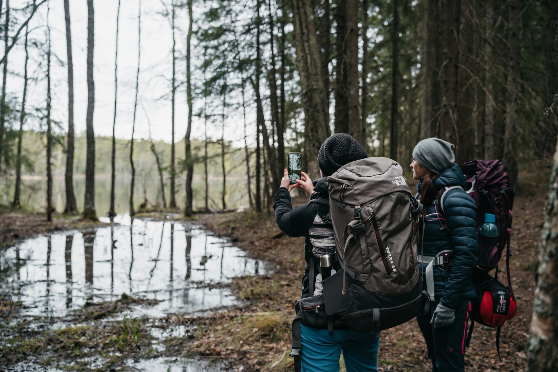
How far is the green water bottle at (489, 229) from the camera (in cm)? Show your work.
Endpoints: (492, 214), (486, 245)
True size ≈ 23.3 cm
Size in the image = √((492 - 486)² + (245 - 214)²) = 32 px
Focal length ≈ 330 px
Depth = focal length · true size / size in the image = 330 · 23.3 / 32 = 240.3 cm
